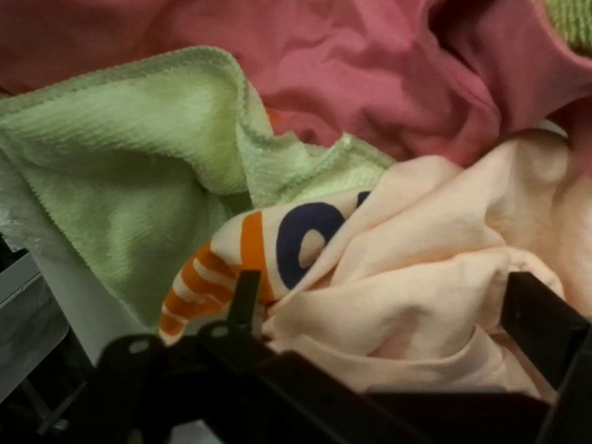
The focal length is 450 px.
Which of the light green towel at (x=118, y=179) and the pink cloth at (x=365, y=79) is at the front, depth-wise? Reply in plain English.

Should be the pink cloth.

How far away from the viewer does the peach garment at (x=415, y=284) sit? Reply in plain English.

Roughly 14.0 cm from the viewpoint.

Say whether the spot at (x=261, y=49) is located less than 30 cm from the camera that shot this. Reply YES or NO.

YES

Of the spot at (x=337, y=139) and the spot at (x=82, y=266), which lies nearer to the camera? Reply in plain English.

The closer one is the spot at (x=337, y=139).

